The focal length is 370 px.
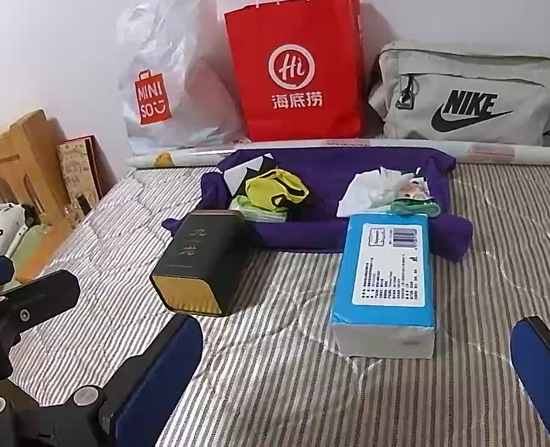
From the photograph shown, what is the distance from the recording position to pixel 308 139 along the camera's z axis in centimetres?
70.5

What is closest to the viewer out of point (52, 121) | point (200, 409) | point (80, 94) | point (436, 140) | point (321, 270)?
point (200, 409)

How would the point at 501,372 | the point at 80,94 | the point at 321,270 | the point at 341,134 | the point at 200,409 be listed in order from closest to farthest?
1. the point at 501,372
2. the point at 200,409
3. the point at 321,270
4. the point at 341,134
5. the point at 80,94

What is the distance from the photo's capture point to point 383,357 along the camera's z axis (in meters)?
0.324

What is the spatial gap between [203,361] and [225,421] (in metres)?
0.076

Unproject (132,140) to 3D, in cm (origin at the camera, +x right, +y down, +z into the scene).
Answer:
(-32.4, -17.8, 77.5)

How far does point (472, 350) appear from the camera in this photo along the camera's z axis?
30.7 cm

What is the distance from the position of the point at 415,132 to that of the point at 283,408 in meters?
0.490

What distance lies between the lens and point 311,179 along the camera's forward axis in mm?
600

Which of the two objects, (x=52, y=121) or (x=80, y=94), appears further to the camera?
(x=52, y=121)

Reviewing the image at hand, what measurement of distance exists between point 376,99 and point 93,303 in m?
0.579

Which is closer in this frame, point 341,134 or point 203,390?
point 203,390

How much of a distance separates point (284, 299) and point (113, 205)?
17.32 inches

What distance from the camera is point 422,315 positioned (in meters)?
0.291

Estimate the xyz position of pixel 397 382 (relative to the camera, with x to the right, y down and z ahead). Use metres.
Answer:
(0.106, 0.147, 0.306)

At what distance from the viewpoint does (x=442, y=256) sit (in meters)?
0.411

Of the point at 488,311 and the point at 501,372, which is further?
the point at 488,311

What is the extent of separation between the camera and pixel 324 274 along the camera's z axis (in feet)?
1.439

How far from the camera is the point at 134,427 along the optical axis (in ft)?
0.252

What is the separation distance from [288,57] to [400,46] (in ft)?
0.652

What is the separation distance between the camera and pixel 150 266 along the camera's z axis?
1.700 ft

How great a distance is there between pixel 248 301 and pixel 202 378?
0.358 feet

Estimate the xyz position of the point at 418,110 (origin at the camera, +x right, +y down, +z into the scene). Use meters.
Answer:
(0.239, -0.193, 0.577)
